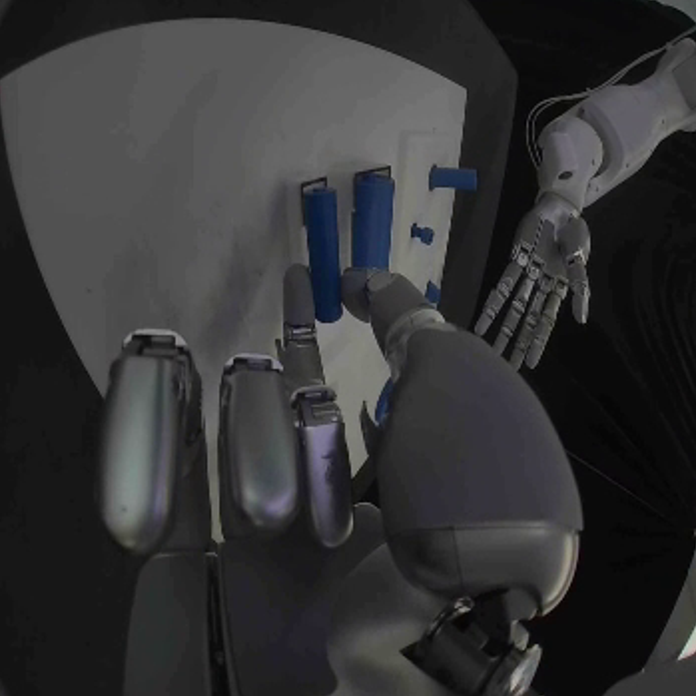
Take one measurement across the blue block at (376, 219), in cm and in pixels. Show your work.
Physical size ≈ 2.5 cm
Opposite edges: (351, 218), (391, 220)
Size in the image = √((391 − 351)² + (220 − 218)²) = 40 px
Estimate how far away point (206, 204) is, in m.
0.099
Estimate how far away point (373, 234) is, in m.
0.159
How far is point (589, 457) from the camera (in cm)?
66.4
